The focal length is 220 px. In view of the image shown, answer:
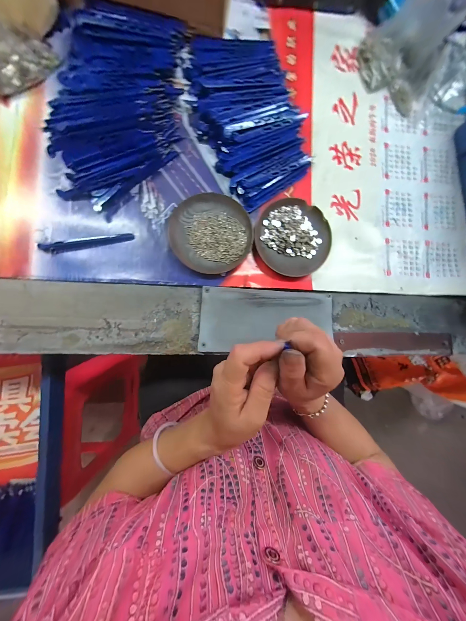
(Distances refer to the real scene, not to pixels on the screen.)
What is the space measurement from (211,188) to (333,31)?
33.3cm

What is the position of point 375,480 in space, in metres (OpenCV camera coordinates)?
(0.175, 0.209, 0.267)

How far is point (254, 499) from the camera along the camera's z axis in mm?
226

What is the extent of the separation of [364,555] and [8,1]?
70.2 centimetres

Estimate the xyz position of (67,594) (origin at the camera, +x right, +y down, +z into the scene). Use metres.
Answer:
(-0.118, 0.203, 0.155)

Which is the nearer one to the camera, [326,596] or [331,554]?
[326,596]

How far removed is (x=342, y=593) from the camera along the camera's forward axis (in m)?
0.154

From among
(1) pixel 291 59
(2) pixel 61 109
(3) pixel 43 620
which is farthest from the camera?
(1) pixel 291 59

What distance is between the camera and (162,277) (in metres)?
0.313

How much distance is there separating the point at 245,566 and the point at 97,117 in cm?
50.6

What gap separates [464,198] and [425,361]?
0.429 metres

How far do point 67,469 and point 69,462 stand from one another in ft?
0.045

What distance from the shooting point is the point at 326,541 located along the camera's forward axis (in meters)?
0.186

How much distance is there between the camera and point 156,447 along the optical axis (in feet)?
0.890

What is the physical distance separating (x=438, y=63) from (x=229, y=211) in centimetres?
38.8

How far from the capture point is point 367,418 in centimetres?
125.8

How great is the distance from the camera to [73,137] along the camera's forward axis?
27.9 centimetres

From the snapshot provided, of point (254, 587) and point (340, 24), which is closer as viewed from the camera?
point (254, 587)

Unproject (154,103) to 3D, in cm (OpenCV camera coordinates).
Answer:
(-10.7, -28.2, 29.6)

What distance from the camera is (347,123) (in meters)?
0.354

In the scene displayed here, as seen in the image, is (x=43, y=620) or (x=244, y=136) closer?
(x=43, y=620)

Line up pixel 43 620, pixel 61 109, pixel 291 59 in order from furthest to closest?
1. pixel 291 59
2. pixel 61 109
3. pixel 43 620

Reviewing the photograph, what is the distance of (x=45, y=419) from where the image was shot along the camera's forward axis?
0.383 meters
